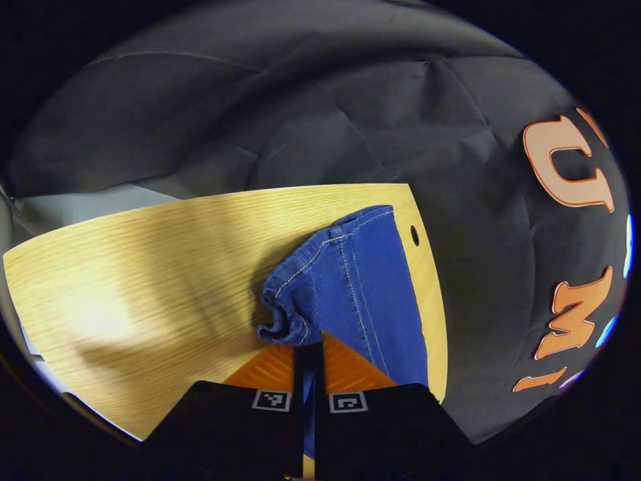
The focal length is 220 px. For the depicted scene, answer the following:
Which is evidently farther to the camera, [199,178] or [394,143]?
[199,178]

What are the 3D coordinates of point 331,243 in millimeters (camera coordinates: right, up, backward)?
(10, -3, -198)

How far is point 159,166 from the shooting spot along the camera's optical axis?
56.3 centimetres

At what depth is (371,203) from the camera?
345mm

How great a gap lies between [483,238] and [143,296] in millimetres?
718

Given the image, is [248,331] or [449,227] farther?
[449,227]

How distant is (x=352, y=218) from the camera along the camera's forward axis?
0.820 ft

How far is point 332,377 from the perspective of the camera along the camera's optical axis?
77 millimetres

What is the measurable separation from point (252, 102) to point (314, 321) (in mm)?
608

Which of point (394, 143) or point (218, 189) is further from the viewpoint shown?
point (218, 189)

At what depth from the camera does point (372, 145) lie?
576 millimetres

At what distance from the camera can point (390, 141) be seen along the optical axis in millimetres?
554

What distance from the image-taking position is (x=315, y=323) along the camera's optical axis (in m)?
0.15

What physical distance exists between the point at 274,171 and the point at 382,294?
2.014 feet

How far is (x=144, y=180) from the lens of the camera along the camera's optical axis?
0.61m

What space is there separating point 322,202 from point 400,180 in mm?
502

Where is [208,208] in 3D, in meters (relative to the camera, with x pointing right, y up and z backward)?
(-0.079, 0.026, -0.134)

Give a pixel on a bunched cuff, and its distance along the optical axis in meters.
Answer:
(291,314), 0.134 meters
